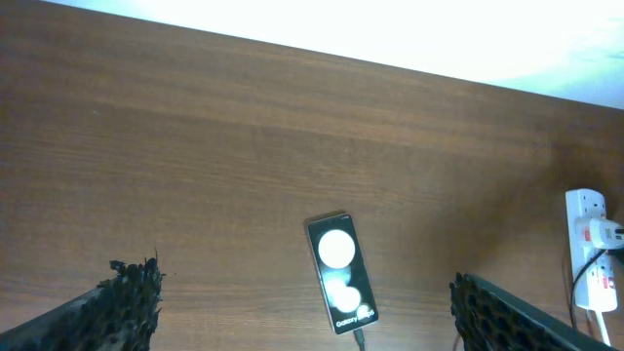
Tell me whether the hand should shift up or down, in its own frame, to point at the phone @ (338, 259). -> For pointing at the phone @ (338, 259), the required vertical shift in the gripper frame is down.
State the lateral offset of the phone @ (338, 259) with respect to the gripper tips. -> Laterally, the phone @ (338, 259) lies away from the gripper tips by 39 mm to the right.
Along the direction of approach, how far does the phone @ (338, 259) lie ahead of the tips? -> Measured along the approach axis, the fingertips are short of the phone @ (338, 259) by 299 mm.
